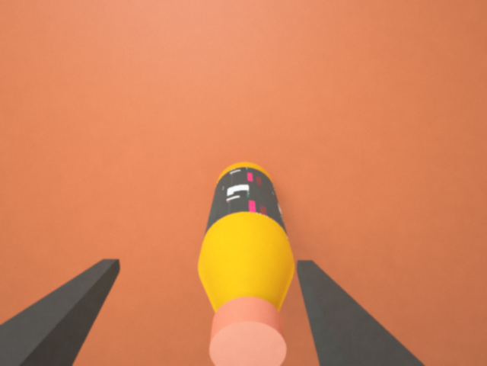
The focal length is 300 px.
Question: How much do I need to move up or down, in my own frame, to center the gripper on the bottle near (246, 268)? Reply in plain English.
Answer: Target offset 0.9 cm down.

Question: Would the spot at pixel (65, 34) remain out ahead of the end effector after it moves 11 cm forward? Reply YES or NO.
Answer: YES.

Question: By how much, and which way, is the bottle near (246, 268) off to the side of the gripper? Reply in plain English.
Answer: Roughly 1.6 cm to the right.

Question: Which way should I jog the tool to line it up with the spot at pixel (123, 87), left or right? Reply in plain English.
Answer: My answer: left.

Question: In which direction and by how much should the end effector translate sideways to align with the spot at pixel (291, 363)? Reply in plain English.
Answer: 7.4 cm to the right, more or less.

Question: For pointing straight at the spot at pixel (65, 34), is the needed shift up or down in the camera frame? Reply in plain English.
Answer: Up in the wrist-cam view.

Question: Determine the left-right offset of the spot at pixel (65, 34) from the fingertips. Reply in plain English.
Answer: Best guess: 12.1 cm to the left.

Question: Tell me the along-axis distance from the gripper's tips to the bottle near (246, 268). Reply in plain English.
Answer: 0.9 cm ahead.

